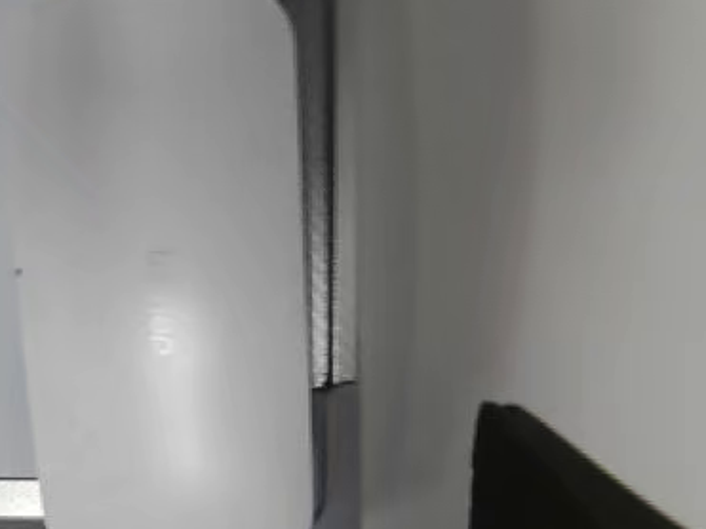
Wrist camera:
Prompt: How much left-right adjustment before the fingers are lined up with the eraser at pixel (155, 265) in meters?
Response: Left 0.012 m

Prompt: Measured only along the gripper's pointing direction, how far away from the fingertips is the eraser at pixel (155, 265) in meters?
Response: 0.094 m

